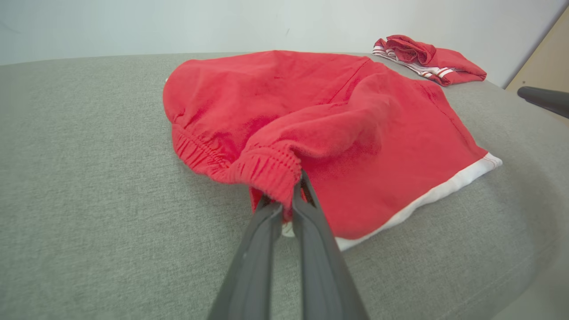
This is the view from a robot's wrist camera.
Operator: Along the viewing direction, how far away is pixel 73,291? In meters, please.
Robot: 0.109
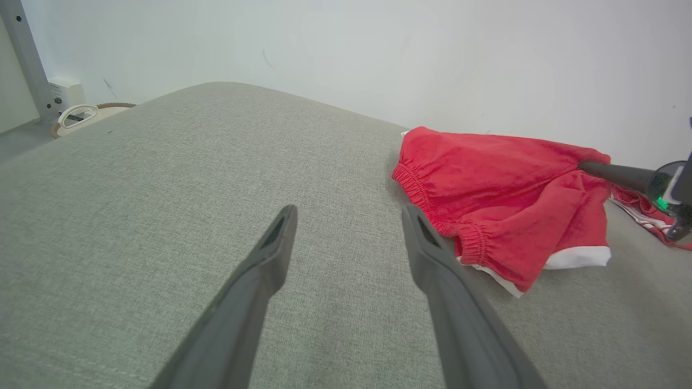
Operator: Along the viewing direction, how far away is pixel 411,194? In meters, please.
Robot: 0.238
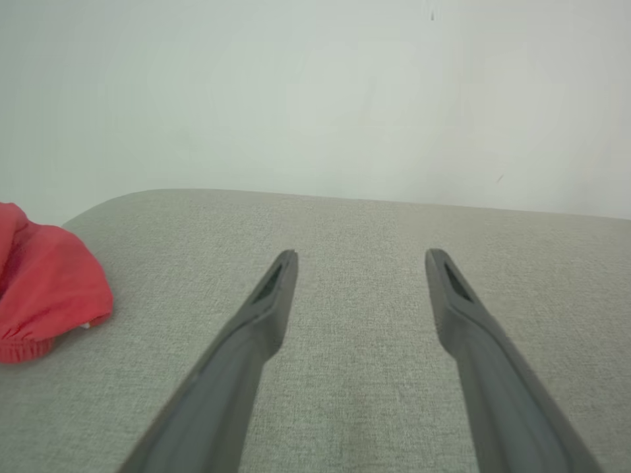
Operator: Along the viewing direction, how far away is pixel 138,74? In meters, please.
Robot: 0.507
